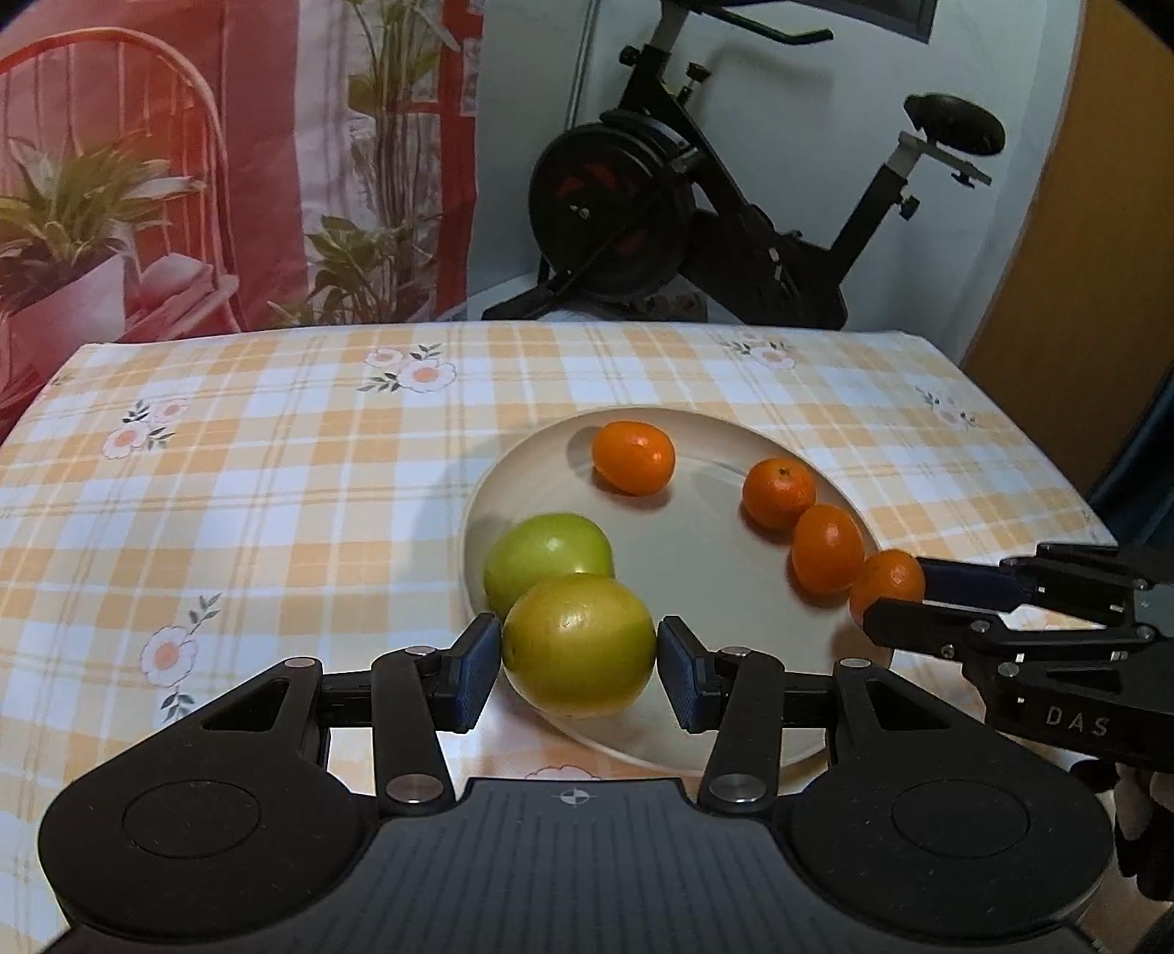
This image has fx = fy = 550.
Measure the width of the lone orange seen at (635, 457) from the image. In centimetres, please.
4.1 cm
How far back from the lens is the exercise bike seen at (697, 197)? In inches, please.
43.8 in
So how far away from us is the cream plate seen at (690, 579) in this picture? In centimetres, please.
24.4 cm
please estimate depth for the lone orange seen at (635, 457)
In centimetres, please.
25.9 cm
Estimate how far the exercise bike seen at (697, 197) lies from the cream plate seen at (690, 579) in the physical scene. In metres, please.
1.158 m
